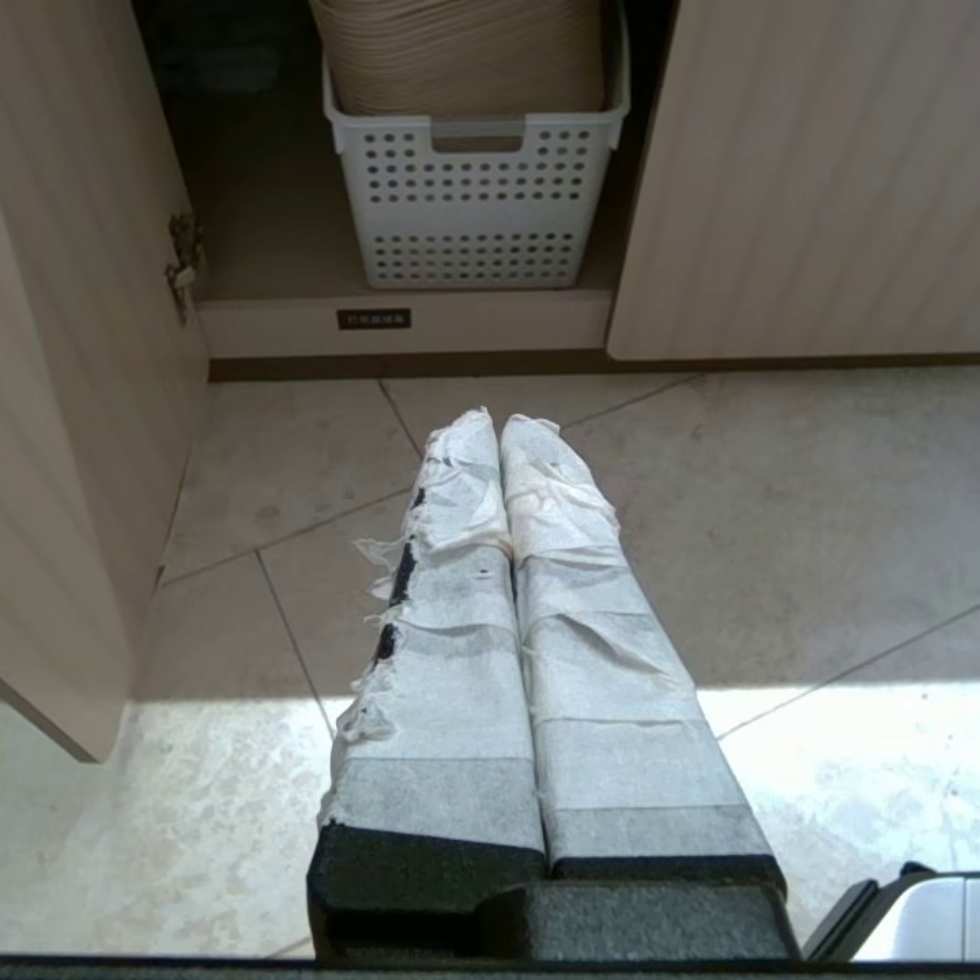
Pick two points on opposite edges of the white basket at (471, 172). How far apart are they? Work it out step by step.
Physical size ≈ 23.2 cm
Edges: (348, 190), (609, 153)
Apparent size = √((609 - 348)² + (190 - 153)²) = 264 px
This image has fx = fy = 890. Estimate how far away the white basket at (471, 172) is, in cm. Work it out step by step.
Depth = focal length × physical size / apparent size = 890 × 23.2 / 264 = 78.2 cm
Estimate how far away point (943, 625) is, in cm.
77.0
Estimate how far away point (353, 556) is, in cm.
82.5
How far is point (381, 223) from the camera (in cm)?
82.7
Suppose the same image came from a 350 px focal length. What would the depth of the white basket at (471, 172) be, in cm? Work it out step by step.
Depth = focal length × physical size / apparent size = 350 × 23.2 / 264 = 30.8 cm
